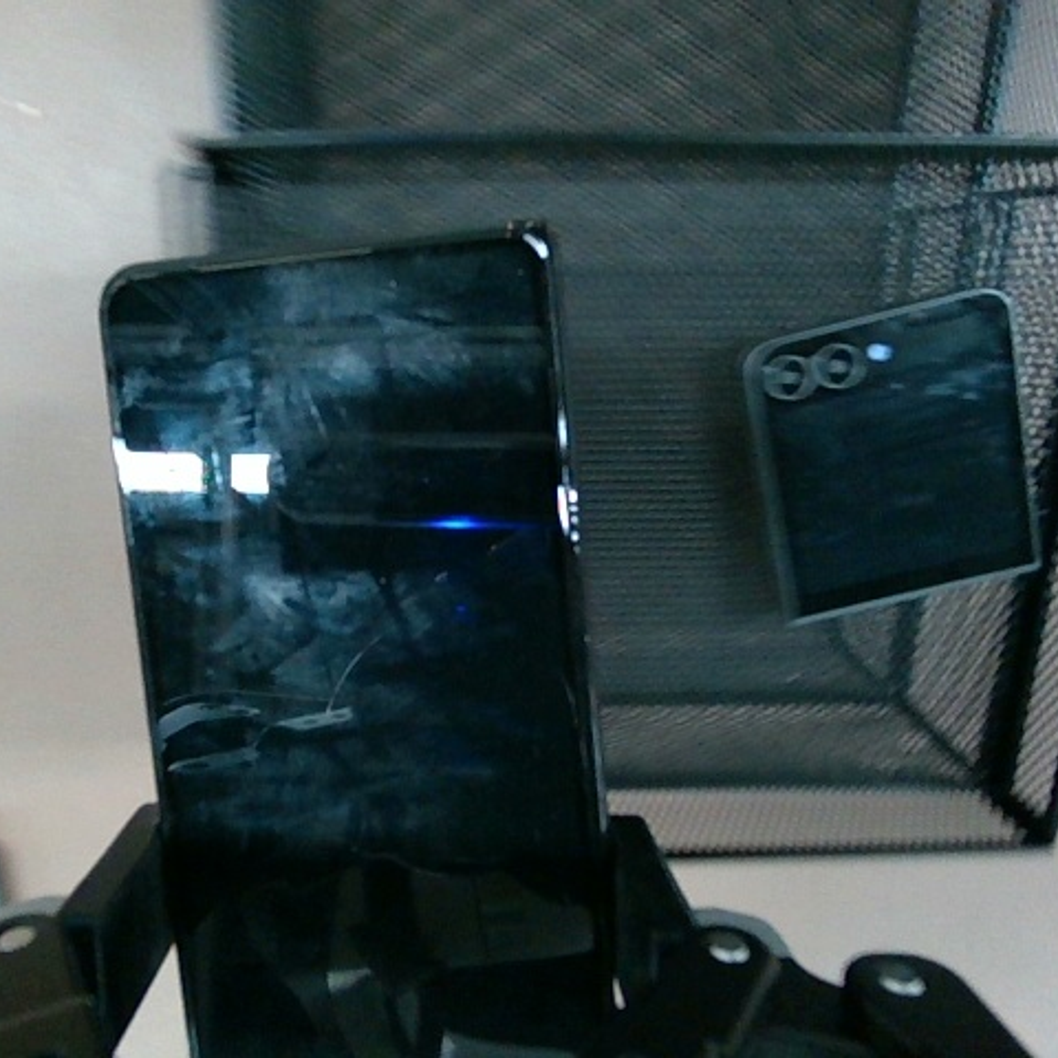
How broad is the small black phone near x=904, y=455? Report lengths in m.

~0.072 m.

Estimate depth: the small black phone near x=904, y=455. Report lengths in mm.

~235 mm.

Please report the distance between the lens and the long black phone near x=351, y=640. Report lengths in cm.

~14.3 cm.

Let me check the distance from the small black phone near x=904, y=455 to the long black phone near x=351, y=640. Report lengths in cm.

~17.3 cm.

